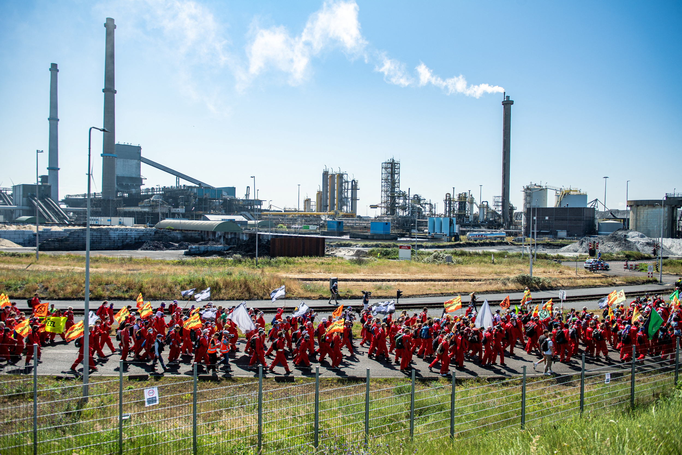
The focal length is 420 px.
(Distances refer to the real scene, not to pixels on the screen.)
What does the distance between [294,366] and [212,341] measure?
8.22ft

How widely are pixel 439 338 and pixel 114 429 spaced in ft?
29.8

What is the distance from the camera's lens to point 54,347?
1387 cm

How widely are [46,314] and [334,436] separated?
11.8m

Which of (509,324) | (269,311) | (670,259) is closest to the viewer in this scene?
(509,324)

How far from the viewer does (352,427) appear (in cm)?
737

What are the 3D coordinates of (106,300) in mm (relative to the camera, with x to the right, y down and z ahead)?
(-12685, 3936, 22484)

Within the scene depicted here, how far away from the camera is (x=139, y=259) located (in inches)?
1634

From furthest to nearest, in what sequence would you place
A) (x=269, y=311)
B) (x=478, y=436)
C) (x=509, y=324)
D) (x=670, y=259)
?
(x=670, y=259)
(x=269, y=311)
(x=509, y=324)
(x=478, y=436)

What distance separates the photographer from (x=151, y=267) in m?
34.2

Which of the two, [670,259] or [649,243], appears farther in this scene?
[649,243]

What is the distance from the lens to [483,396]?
9562mm

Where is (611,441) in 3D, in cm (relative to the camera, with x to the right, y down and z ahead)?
(384, 304, 591)

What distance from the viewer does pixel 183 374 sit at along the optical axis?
1166cm

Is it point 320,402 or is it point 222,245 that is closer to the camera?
point 320,402

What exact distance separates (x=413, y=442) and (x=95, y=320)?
11060 mm

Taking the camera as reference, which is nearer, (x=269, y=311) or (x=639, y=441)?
(x=639, y=441)

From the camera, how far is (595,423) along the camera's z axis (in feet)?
22.0

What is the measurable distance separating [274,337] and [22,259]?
3644 centimetres

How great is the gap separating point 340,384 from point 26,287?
2141cm

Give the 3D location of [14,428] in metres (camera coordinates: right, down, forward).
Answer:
(-5.37, 3.30, 6.84)

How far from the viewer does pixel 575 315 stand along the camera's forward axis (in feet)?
52.8

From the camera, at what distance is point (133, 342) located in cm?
1315
